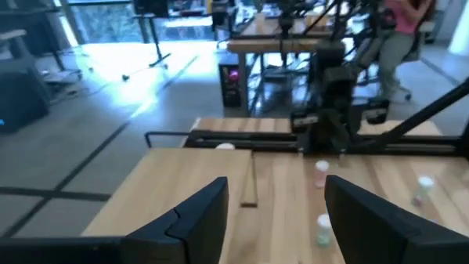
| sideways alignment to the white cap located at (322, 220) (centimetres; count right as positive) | 10.9 |
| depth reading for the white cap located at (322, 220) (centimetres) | 43.4 |
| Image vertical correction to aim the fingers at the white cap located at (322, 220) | down |
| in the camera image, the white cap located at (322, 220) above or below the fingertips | below |
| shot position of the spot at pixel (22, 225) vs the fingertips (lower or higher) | lower |
